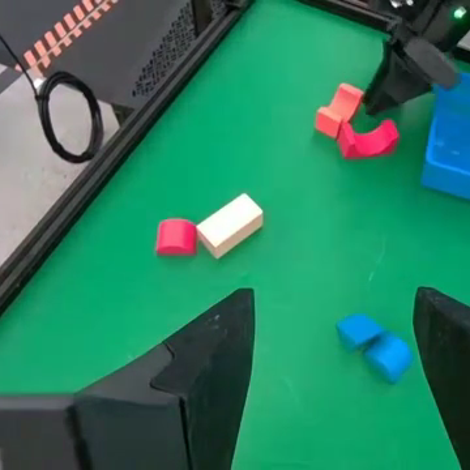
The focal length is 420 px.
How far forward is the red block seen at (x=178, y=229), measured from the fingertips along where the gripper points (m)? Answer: 0.289 meters.
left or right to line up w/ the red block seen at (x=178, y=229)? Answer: Left.
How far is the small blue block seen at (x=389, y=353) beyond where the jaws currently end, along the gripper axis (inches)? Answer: 8.6 inches.
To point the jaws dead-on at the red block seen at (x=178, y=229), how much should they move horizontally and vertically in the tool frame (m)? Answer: Left 0.124 meters; down 0.075 meters.
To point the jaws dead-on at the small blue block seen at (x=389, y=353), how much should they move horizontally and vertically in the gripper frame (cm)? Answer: Right 7.2 centimeters; down 16.6 centimeters.
